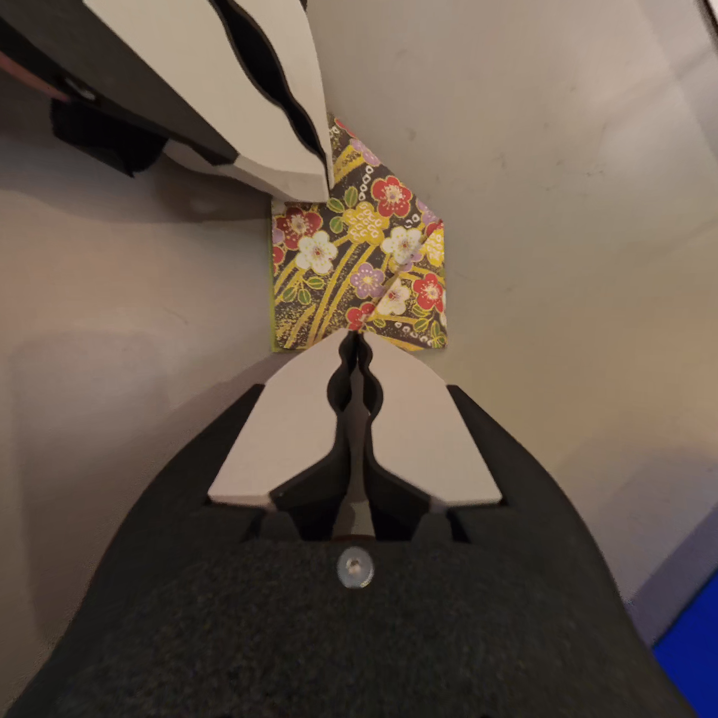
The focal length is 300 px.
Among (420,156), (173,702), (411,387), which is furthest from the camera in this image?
(420,156)

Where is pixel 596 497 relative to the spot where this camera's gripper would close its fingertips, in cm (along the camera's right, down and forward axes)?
(13.8, 9.1, 3.1)

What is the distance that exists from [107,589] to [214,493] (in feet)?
0.065

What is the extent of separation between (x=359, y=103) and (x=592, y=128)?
155 mm

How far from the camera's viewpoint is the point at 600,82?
0.653 feet

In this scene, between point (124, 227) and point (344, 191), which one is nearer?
point (124, 227)

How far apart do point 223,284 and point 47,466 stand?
0.319 feet

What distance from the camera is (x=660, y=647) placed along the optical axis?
17.0 cm

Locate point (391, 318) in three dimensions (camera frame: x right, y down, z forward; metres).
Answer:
(0.016, -0.020, 0.151)

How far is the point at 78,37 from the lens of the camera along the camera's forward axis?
64 millimetres

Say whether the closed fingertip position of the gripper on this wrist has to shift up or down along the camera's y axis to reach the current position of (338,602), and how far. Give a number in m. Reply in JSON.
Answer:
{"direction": "down", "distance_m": 0.047}

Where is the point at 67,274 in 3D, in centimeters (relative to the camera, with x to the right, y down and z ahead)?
(-11.8, -3.4, 12.2)

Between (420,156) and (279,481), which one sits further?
(420,156)

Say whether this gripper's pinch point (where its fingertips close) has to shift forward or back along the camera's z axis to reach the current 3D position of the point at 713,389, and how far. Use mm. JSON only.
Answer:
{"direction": "forward", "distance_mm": 59}

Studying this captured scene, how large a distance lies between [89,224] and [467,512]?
17.3cm

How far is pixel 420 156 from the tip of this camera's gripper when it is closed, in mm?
108

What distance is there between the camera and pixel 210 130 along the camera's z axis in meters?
0.088

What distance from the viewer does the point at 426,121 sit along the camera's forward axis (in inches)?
6.57

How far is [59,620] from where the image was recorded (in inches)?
4.44

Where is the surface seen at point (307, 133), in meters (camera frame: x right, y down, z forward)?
(-0.021, -0.090, 0.120)

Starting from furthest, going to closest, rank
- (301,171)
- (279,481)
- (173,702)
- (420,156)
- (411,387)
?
(420,156)
(301,171)
(411,387)
(279,481)
(173,702)

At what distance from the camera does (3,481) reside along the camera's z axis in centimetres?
11.2

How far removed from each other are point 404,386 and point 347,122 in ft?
0.482

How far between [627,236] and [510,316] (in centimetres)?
10.7

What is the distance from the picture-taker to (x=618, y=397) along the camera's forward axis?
183mm

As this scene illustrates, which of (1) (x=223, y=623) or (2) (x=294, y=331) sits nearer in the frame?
(1) (x=223, y=623)

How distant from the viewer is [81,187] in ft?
0.413
